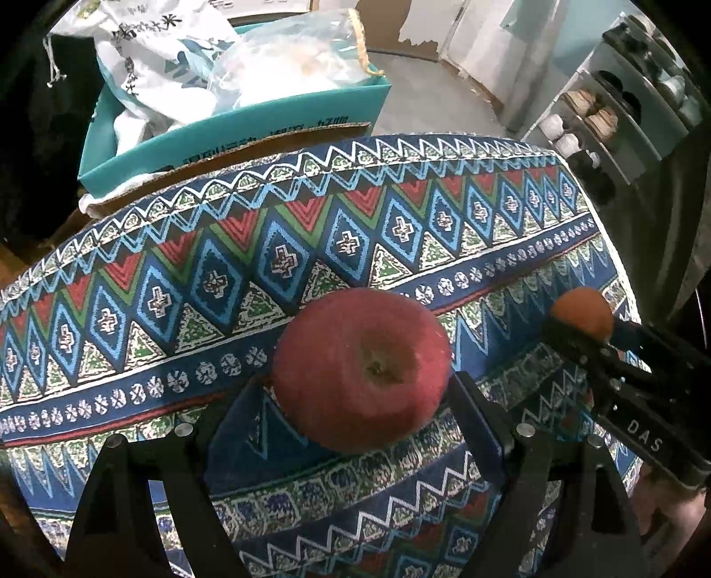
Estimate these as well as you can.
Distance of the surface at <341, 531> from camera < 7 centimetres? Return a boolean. false
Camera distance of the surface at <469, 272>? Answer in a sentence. Seen from the camera, the surface at <469, 272> lies at a depth of 16.7 centimetres.
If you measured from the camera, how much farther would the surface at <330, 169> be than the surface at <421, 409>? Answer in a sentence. Seen from the camera, the surface at <330, 169> lies further off than the surface at <421, 409> by about 5.6 centimetres.
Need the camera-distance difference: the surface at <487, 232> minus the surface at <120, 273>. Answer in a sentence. The depth offset of the surface at <487, 232> relative to the surface at <120, 273> is 7.3 centimetres.
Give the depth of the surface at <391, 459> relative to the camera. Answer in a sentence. The distance from the camera to the surface at <391, 459> is 12.7 centimetres.
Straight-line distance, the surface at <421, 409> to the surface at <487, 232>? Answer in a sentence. The real-world distance between the surface at <421, 409> and the surface at <487, 232> is approximately 14.5 centimetres.
